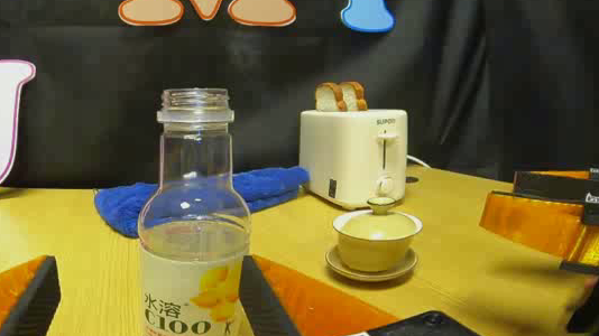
Tell me how far into the scene pixel column 245, row 52 sits, measured from the camera. Tell me briefly. Seen from the camera, pixel column 245, row 52 lies at a depth of 64.9 cm.
Tell me how far into the scene pixel column 20, row 222 sits, measured from the camera. Tell me briefly. Seen from the camera, pixel column 20, row 222 lies at a depth of 37.1 cm.
Tell me how far into the scene pixel column 112, row 242 sits, measured from the camera. Tell me briefly. Seen from the camera, pixel column 112, row 242 lies at a depth of 37.3 cm.
Tell me how far into the scene pixel column 27, row 128 sits, measured from the camera. Tell me briefly. Seen from the camera, pixel column 27, row 128 lies at a depth of 50.0 cm.
Tell me how far into the scene pixel column 128, row 156 sits, measured from the camera. Tell me briefly. Seen from the camera, pixel column 128, row 156 lies at a depth of 59.9 cm.
Tell me how far into the scene pixel column 189, row 298 sits, measured from the camera. Tell me briefly. Seen from the camera, pixel column 189, row 298 lies at a depth of 15.9 cm.
